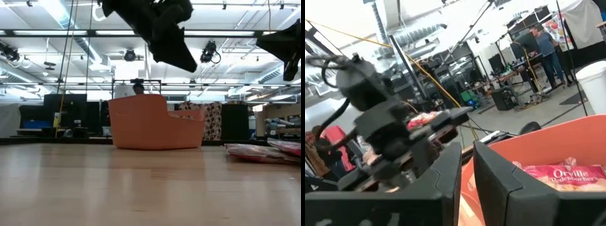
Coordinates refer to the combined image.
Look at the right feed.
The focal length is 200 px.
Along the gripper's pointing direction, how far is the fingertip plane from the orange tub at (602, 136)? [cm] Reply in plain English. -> Along the gripper's pointing direction, the orange tub at (602, 136) lies ahead of the fingertips by 22.5 centimeters.
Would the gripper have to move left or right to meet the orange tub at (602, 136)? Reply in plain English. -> Horizontally, the orange tub at (602, 136) is offset from the gripper to the right.
